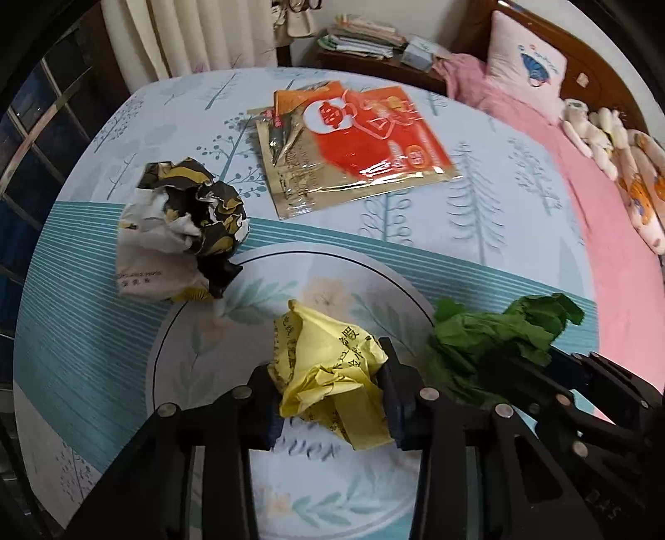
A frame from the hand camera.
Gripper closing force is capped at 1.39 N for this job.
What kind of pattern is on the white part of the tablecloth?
Trees and leafy plants
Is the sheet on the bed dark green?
No, it's pink.
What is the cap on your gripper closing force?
1.39 N
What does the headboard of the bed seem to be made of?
Brown wood
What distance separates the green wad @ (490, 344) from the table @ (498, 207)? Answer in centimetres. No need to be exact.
15
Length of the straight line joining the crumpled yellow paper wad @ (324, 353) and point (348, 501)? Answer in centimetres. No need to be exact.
11
